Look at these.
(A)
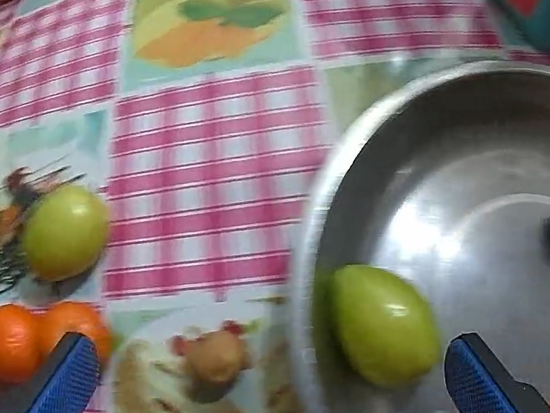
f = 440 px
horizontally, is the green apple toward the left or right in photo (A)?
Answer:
Left
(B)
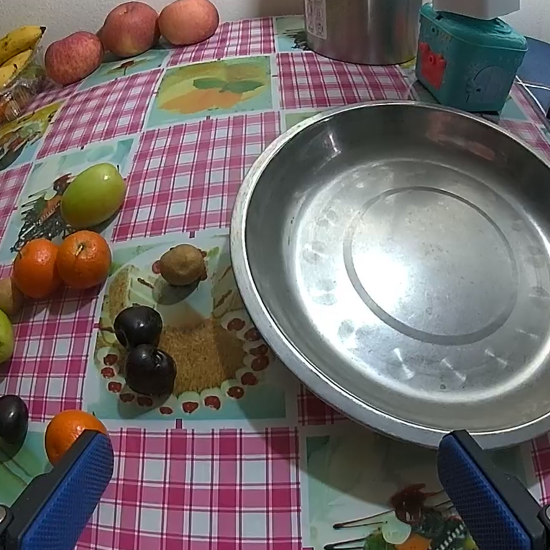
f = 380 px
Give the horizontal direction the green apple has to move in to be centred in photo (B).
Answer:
Right
